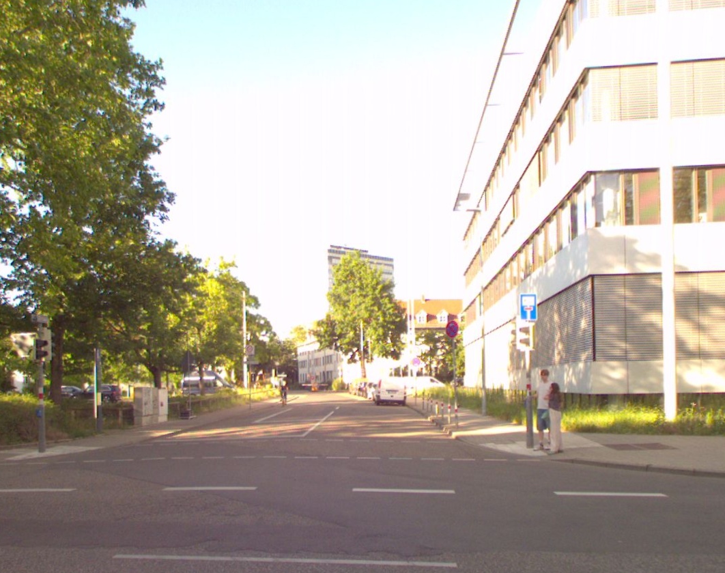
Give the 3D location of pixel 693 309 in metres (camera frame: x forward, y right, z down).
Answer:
(24.60, 11.59, 0.97)

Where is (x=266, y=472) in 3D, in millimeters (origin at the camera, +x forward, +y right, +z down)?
(11309, -1734, 3250)

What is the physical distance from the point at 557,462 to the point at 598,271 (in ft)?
42.9

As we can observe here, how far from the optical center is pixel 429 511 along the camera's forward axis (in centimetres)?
768

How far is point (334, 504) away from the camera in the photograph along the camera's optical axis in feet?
26.8

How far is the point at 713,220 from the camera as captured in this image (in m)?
24.9

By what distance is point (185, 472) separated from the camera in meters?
11.3

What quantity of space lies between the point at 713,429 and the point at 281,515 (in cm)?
1366

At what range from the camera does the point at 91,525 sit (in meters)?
6.98

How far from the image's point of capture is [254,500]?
845cm

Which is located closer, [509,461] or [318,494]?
[318,494]

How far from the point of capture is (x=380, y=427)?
23145mm

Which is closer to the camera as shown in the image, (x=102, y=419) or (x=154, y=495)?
(x=154, y=495)

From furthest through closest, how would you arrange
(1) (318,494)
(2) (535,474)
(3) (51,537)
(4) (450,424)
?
(4) (450,424), (2) (535,474), (1) (318,494), (3) (51,537)

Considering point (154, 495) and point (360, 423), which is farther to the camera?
point (360, 423)

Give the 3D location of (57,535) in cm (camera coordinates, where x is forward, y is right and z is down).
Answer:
(652, -326, 260)

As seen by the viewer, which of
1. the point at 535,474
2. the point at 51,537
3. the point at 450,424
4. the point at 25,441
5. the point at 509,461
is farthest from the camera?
the point at 450,424

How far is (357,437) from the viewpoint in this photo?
18.8m

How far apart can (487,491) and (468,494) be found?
39cm

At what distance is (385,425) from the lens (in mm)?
23810

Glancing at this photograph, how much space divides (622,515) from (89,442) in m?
15.7

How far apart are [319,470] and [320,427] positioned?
10996mm

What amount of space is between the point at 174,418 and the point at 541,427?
18.1 metres
